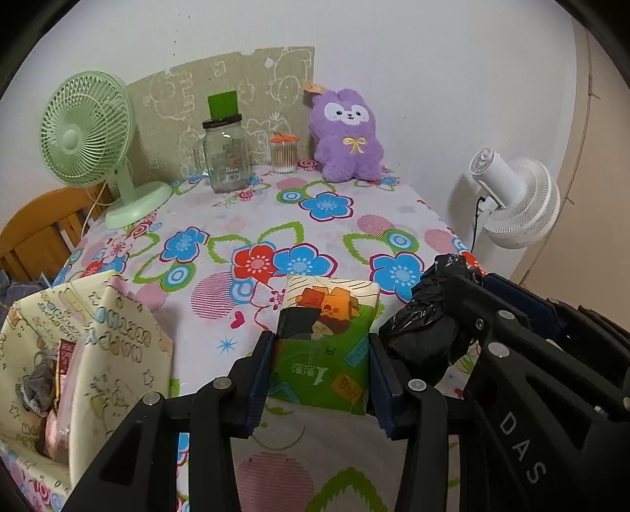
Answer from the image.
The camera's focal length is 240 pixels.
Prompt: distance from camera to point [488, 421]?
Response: Around 3.9 centimetres

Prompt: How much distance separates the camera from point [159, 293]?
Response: Around 23.3 centimetres

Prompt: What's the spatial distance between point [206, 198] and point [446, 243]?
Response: Around 39.8 centimetres

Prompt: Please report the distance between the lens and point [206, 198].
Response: Around 40.5 centimetres

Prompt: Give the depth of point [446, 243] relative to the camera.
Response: Around 29.7 centimetres

